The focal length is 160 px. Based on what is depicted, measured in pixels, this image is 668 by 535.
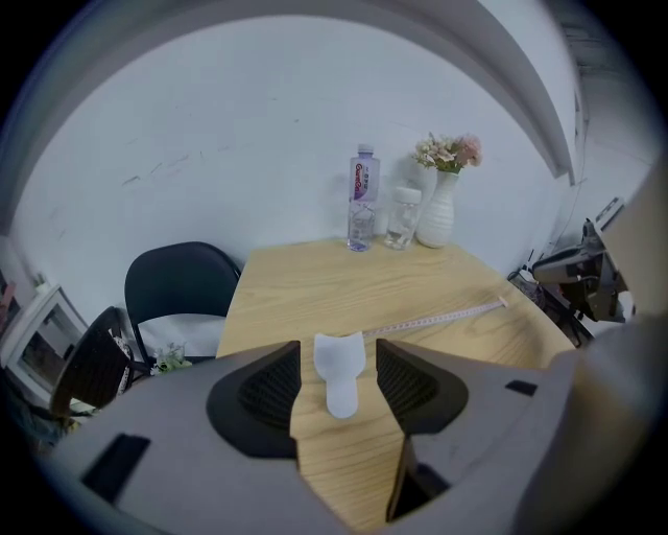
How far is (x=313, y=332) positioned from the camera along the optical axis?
0.647ft

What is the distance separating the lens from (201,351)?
1.506 ft

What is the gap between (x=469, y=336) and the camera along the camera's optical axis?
0.180 meters

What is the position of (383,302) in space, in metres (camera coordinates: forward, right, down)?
(0.243, 0.074, 0.060)

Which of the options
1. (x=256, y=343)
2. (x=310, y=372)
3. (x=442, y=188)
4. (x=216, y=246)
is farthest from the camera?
(x=216, y=246)

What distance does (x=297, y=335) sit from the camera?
19.2 centimetres

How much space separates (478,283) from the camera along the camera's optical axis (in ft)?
0.908

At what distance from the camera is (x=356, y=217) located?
0.336m

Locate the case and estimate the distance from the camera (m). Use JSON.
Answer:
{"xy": [339, 365], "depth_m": 0.157}

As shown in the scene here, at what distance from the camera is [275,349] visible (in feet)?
0.262

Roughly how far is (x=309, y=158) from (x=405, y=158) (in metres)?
0.255

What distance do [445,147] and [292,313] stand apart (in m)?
0.438

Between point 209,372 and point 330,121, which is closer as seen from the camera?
point 209,372

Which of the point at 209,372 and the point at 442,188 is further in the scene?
the point at 442,188

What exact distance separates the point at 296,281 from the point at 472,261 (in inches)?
17.54

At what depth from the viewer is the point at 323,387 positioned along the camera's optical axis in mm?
142

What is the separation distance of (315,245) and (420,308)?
28.3 cm

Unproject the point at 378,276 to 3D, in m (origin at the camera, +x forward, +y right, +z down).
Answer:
(0.298, 0.079, 0.022)
